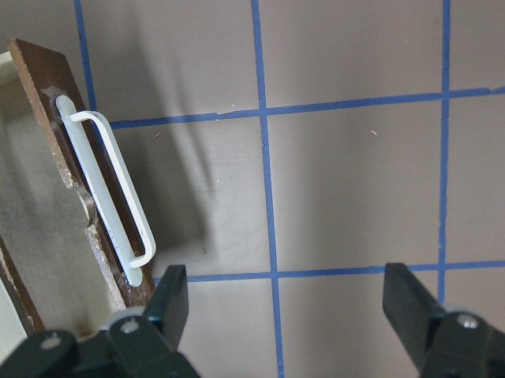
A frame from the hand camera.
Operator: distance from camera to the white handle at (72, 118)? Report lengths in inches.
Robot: 14.0 inches
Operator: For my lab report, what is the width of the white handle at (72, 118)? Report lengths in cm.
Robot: 3.9 centimetres
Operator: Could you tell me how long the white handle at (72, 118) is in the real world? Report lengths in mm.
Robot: 164 millimetres
